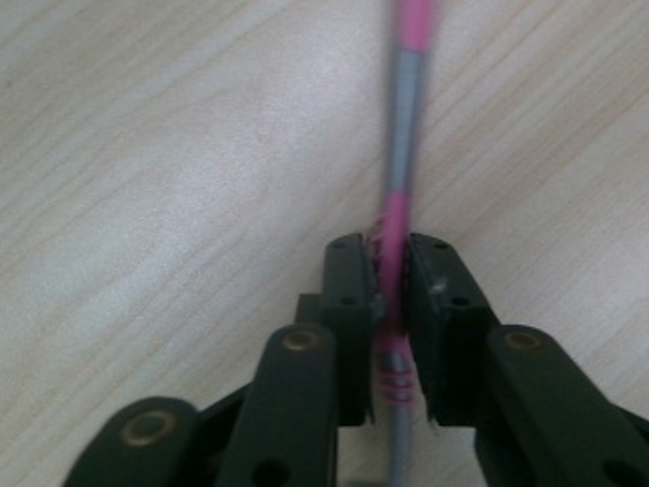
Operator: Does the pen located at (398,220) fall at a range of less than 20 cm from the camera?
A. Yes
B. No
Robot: A
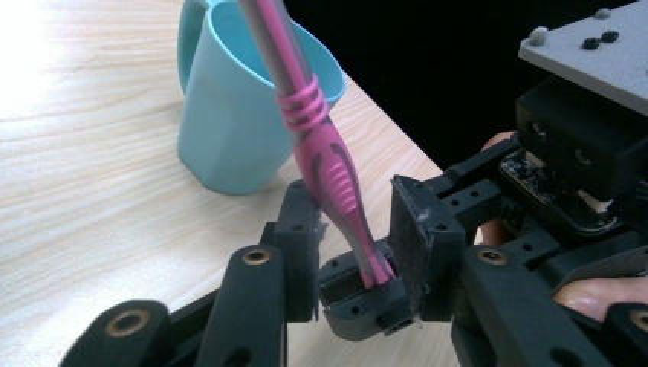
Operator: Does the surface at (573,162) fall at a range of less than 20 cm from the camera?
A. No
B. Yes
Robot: B
